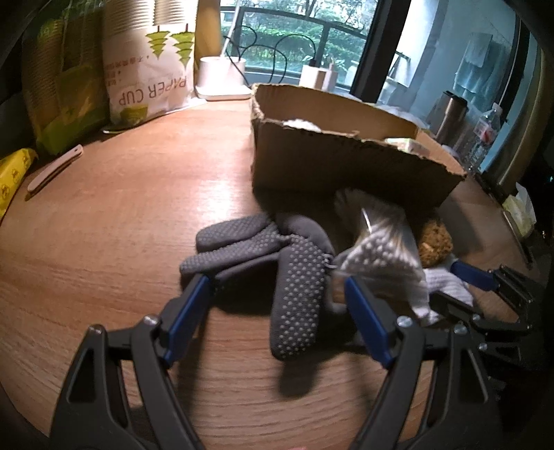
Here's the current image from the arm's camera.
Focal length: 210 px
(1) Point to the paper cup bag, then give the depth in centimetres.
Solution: (149, 65), 18cm
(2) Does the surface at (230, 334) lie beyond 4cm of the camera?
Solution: Yes.
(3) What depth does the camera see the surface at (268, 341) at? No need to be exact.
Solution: Roughly 11cm.
